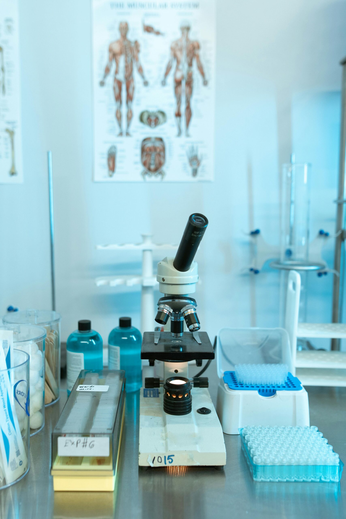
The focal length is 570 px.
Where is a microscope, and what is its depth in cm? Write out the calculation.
Pixel: (180, 394)
Endpoints: (178, 464), (190, 215)
Apparent size = √((190 − 178)² + (464 − 215)²) = 249 px
Physical size ≈ 36.8 cm
Distance from the camera = focal length × physical size ÷ apparent size = 570 × 36.8 ÷ 249 = 84.2 cm
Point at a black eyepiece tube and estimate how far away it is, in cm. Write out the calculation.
Pixel: (190, 242)
Endpoints: (179, 270), (200, 214)
Apparent size = √((200 − 179)² + (270 − 214)²) = 60 px
Physical size ≈ 8.6 cm
Distance from the camera = focal length × physical size ÷ apparent size = 570 × 8.6 ÷ 60 = 81.7 cm
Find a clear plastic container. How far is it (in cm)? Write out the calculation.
Pixel: (50, 346)
Endpoints: (33, 310), (57, 400)
Apparent size = √((57 − 33)² + (400 − 310)²) = 93 px
Physical size ≈ 16.5 cm
Distance from the camera = focal length × physical size ÷ apparent size = 570 × 16.5 ÷ 93 = 101.1 cm
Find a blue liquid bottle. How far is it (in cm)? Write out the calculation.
Pixel: (126, 353)
Endpoints: (120, 317), (132, 390)
Apparent size = √((132 − 120)² + (390 − 317)²) = 74 px
Physical size ≈ 13.7 cm
Distance from the camera = focal length × physical size ÷ apparent size = 570 × 13.7 ÷ 74 = 105.5 cm
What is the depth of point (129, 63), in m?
1.23
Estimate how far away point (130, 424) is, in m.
0.91
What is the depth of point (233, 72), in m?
1.24
